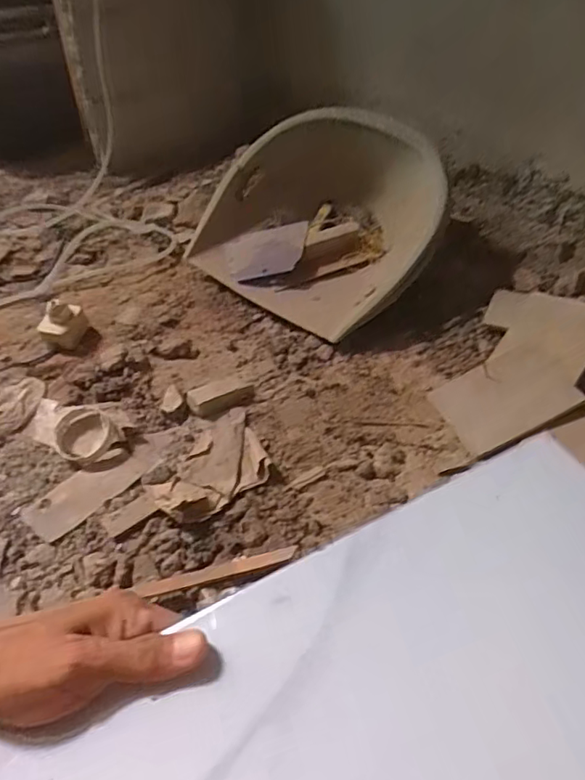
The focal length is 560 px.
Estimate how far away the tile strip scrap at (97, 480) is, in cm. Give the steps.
Edges: (32, 530), (174, 429)
Physical size: about 22.2 cm
Apparent size = sqrt((174 - 32)^2 + (530 - 429)^2) = 174 px
Depth = focal length * physical size / apparent size = 560 * 22.2 / 174 = 71.4 cm
